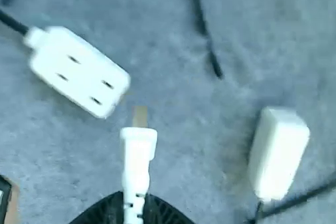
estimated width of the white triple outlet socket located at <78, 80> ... 0.032m
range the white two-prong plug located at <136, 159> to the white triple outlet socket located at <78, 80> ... 0.065m
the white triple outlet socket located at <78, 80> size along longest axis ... 0.062m
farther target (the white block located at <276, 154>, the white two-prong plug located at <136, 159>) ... the white block
